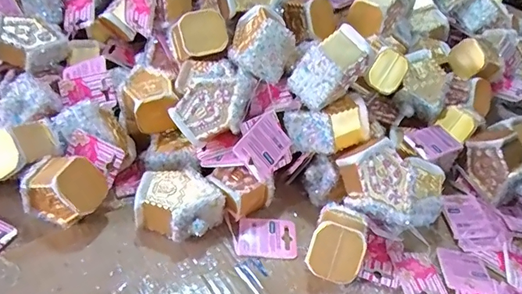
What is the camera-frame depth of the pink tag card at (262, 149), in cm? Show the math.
Edges: (243, 123), (272, 175)
Actual span across the view ≈ 6.3 cm
Span in pixels = √((272 - 243)² + (175 - 123)²) = 60 px
Focal length ≈ 450 px
Depth = focal length × actual span / span in pixels = 450 × 6.3 / 60 = 47.2 cm
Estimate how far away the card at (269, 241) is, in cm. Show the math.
Edges: (233, 240), (296, 243)
Actual span across the view ≈ 6.7 cm
Span in pixels = √((296 - 233)² + (243 - 240)²) = 63 px
Depth = focal length × actual span / span in pixels = 450 × 6.7 / 63 = 47.9 cm
